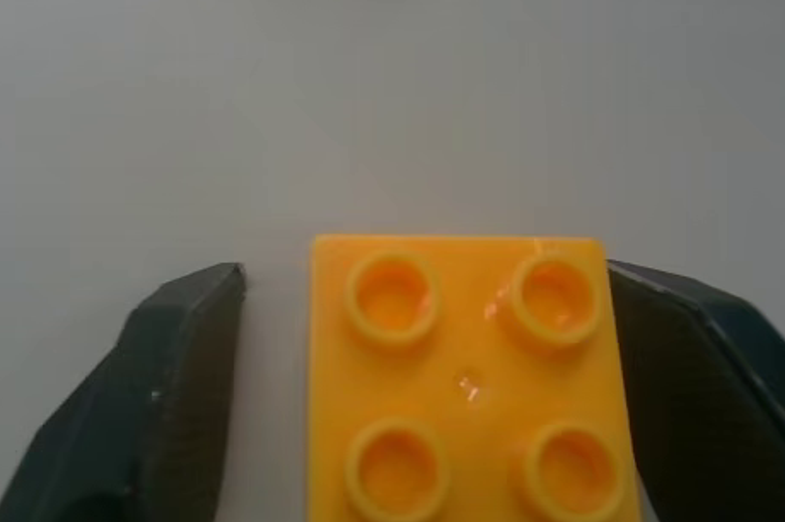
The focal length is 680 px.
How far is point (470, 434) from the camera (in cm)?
7.2
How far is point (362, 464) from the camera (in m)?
0.071
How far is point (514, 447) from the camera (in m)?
0.072
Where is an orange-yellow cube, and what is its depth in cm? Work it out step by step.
Pixel: (470, 439)
Opposite edges: (309, 398), (623, 398)
Apparent size = 623 - 309 = 314 px
Physical size ≈ 3.4 cm
Depth = focal length · physical size / apparent size = 680 · 3.4 / 314 = 7.4 cm
